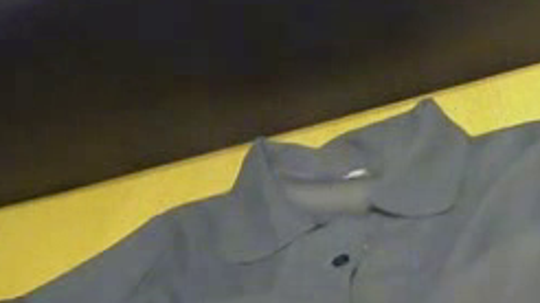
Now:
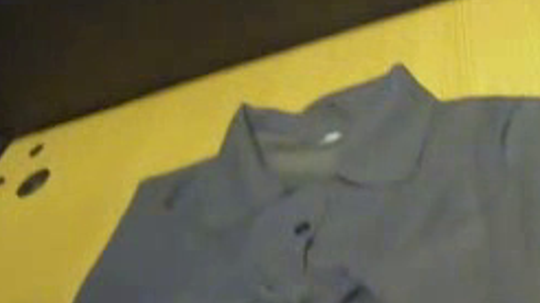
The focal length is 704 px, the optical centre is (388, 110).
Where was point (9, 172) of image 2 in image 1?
out of view
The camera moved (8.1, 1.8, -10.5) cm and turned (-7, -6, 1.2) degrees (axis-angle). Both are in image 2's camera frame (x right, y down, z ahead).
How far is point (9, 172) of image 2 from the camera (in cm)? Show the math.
Same point in image 1: out of view, so can't triangulate
Estimated depth ≈ 81.6 cm
